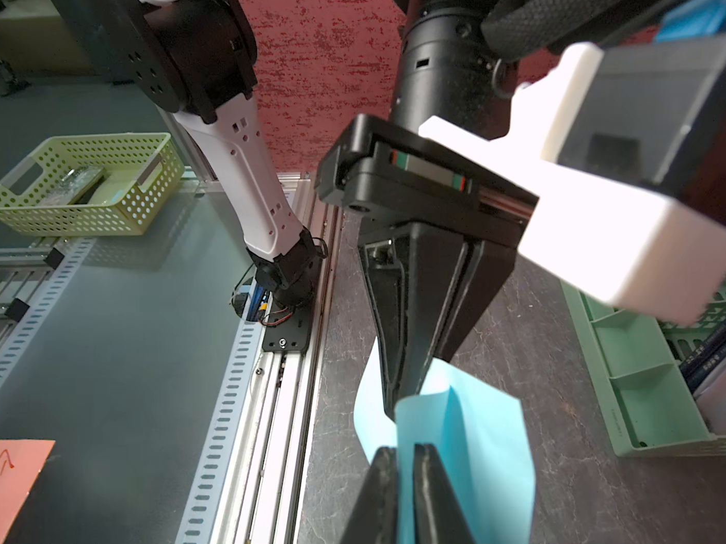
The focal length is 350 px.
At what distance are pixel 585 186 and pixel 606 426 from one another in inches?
20.28

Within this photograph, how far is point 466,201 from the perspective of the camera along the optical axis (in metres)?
0.126

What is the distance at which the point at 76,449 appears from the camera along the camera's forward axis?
52.0 centimetres

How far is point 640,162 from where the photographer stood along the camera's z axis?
2.20 inches

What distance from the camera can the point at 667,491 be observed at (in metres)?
0.390

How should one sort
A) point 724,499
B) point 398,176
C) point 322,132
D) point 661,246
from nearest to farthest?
point 661,246 < point 398,176 < point 724,499 < point 322,132

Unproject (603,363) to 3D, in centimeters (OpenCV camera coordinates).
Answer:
(33.7, 11.8, 44.8)

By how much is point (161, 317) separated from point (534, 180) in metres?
0.671

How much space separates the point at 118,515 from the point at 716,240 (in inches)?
24.23

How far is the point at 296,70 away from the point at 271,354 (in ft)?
1.530

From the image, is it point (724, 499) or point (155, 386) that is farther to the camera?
point (155, 386)

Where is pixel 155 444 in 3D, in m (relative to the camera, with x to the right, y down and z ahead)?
(-0.277, 0.218, 0.510)

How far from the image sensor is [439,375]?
128mm

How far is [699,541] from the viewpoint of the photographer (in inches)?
14.22

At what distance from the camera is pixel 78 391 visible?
1.863ft

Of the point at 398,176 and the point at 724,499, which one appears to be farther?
the point at 724,499

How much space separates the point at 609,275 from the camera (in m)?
0.059
